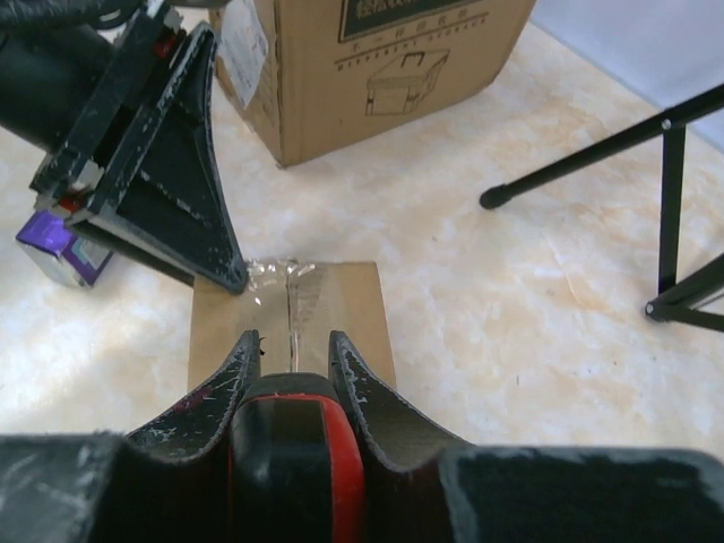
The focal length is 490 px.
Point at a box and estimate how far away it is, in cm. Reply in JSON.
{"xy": [338, 68], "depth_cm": 36.5}
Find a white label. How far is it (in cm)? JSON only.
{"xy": [241, 51], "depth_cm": 39.5}
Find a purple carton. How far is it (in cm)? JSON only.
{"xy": [71, 259], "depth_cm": 34.2}
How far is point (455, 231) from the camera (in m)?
0.42
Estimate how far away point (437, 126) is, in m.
0.47
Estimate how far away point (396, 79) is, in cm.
41.0
